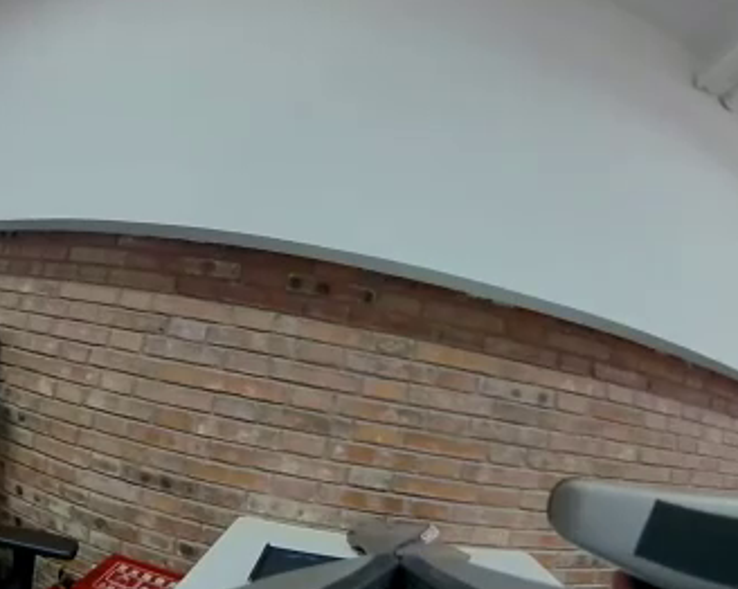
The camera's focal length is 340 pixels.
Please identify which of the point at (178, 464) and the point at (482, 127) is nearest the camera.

point at (178, 464)

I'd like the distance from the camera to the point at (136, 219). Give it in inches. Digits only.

31.1

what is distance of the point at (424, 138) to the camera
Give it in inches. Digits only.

34.7

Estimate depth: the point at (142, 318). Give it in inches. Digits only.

33.8

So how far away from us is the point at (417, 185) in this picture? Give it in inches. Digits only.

33.0

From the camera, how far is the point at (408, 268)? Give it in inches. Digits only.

31.7

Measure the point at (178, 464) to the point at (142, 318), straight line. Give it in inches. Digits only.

16.1

